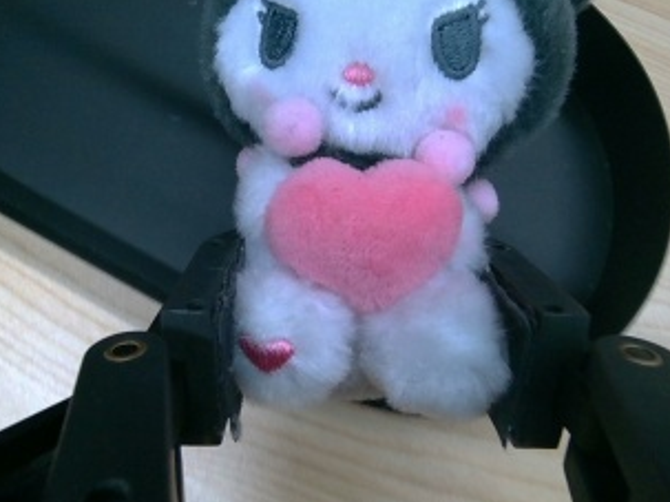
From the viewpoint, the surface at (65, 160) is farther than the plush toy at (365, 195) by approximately 10.1cm.
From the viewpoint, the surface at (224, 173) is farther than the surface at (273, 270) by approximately 9.7cm.
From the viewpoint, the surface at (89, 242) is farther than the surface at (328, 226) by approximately 9.6cm.
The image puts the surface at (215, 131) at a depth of 17.5cm.
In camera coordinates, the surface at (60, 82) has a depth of 17.5cm.
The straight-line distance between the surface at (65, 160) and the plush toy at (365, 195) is 14.6cm.
